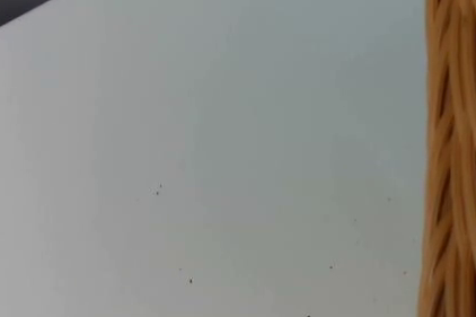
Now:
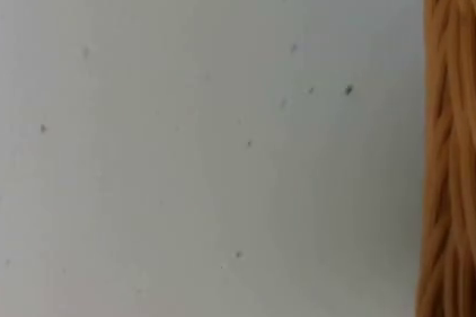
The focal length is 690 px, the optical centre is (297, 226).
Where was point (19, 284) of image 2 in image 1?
out of view
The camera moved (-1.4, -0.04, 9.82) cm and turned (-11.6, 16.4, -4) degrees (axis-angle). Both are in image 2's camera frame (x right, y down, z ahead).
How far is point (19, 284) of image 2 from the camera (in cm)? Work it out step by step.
Same point in image 1: out of view, so can't triangulate
Estimated depth ≈ 17.2 cm
